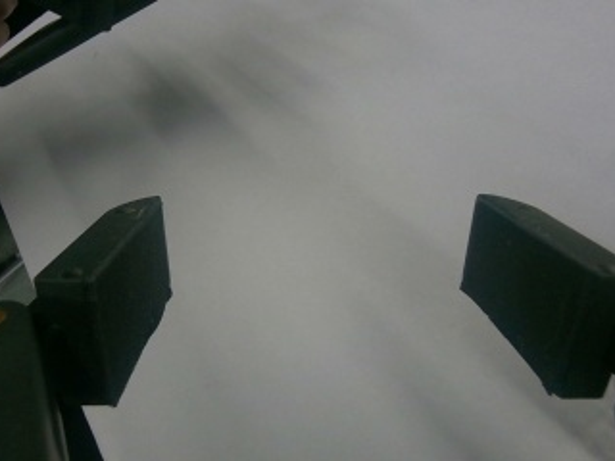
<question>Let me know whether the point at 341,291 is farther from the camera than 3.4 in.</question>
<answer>yes</answer>
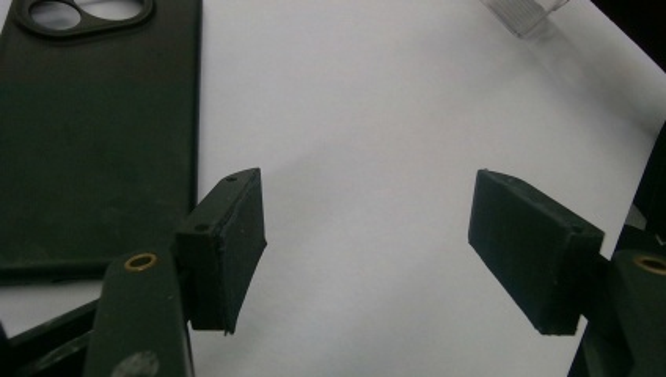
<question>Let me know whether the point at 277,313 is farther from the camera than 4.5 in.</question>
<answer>yes</answer>
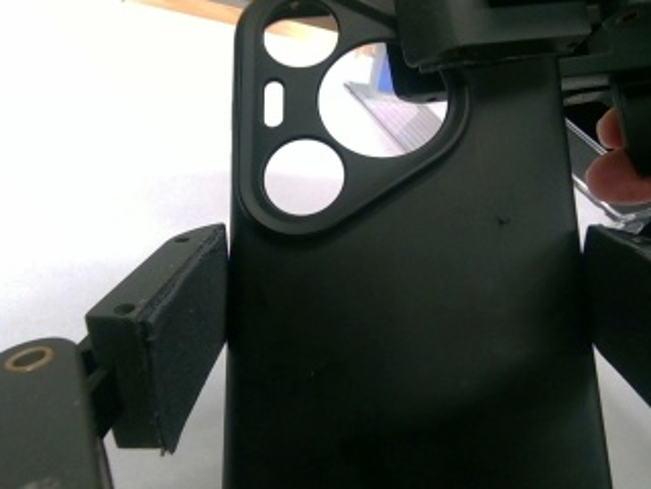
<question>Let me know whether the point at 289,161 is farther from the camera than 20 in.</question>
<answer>no</answer>
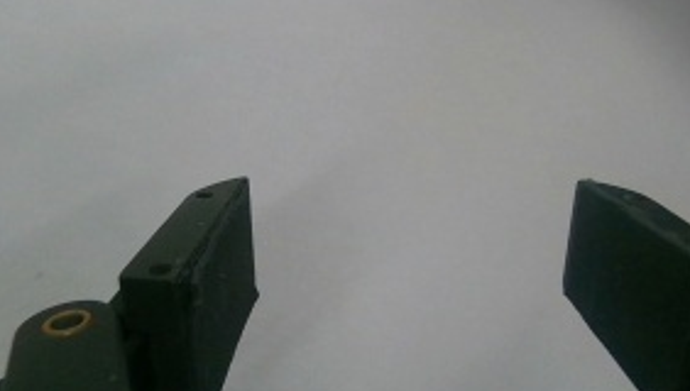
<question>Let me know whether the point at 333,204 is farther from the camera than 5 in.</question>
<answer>yes</answer>
